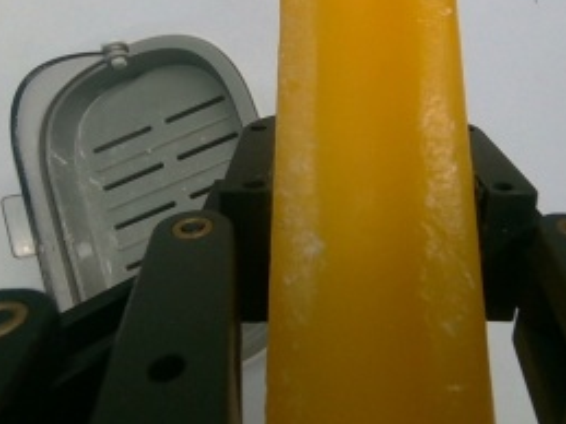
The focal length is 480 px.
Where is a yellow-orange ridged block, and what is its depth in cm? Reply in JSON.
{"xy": [376, 363], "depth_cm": 6.7}
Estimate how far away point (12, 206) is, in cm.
14.2
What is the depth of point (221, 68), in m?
0.182
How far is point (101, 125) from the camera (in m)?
0.192
